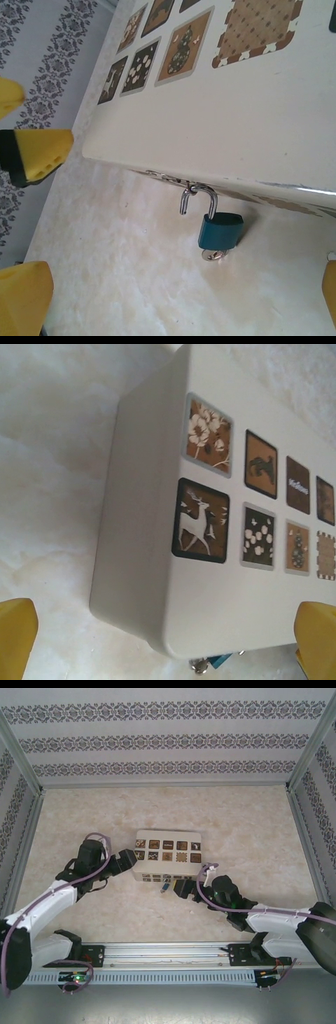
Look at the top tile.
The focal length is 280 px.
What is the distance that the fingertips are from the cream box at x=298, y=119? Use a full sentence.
The cream box at x=298, y=119 is located 6.1cm from the end effector's fingertips.
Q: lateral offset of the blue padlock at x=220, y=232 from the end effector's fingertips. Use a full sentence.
The side-to-side move that centers the gripper on the blue padlock at x=220, y=232 is 2.1cm right.
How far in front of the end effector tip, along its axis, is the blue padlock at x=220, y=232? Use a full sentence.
The fingertips would come level with the blue padlock at x=220, y=232 after a forward move of 6.7cm.
